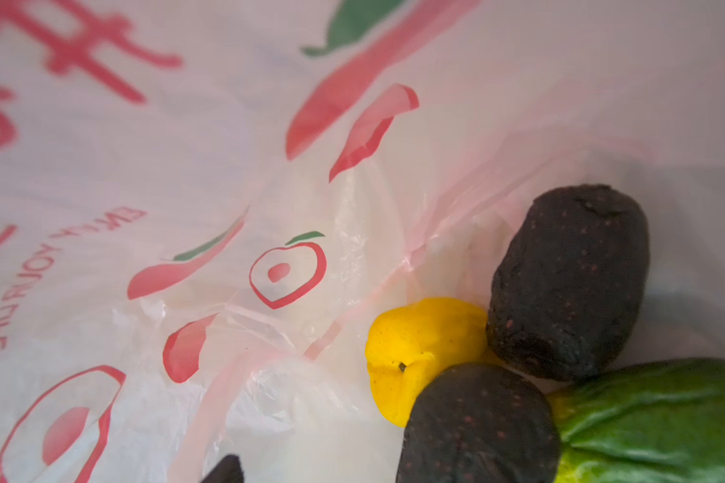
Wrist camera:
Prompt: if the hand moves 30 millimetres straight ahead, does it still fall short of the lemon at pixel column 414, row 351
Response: yes

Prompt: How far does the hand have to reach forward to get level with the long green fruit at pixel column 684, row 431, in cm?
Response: The long green fruit at pixel column 684, row 431: 1.4 centimetres.

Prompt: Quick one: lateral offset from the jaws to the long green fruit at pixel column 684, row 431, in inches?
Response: I'd say 4.3 inches to the right.

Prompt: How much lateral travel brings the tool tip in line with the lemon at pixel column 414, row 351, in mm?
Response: Around 28 millimetres to the right.

